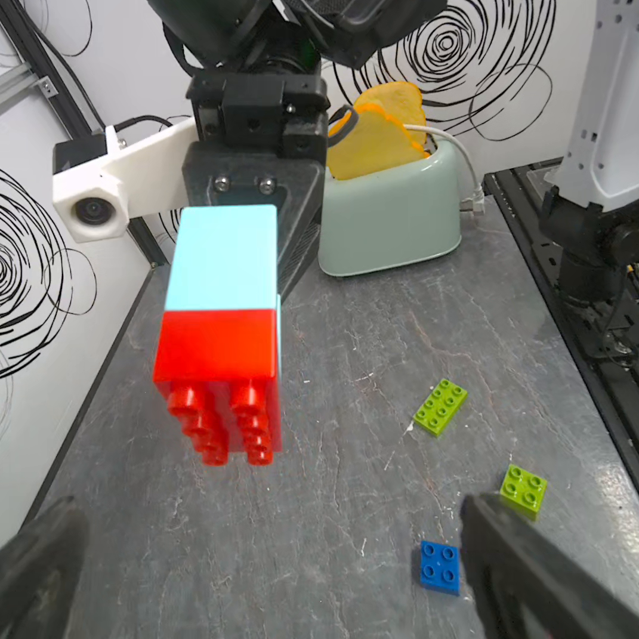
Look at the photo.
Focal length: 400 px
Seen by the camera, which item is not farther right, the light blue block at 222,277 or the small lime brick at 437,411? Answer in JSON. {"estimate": "the light blue block"}
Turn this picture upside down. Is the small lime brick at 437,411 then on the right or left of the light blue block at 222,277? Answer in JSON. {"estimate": "left"}
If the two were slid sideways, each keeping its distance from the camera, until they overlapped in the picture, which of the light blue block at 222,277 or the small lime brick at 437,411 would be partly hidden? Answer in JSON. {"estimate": "the small lime brick"}
